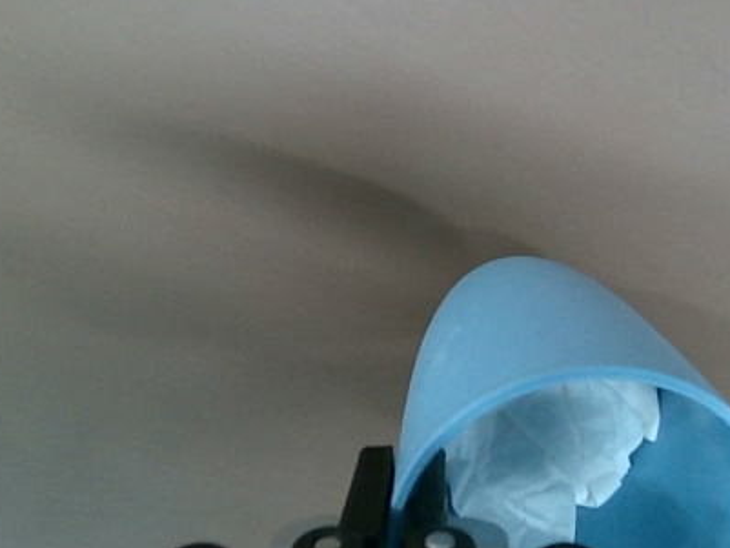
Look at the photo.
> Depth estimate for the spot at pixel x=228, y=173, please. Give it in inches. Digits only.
9.9
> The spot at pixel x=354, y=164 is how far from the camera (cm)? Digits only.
25.0
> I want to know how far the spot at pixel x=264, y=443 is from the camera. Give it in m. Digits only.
0.297
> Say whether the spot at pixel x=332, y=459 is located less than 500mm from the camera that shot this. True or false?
true
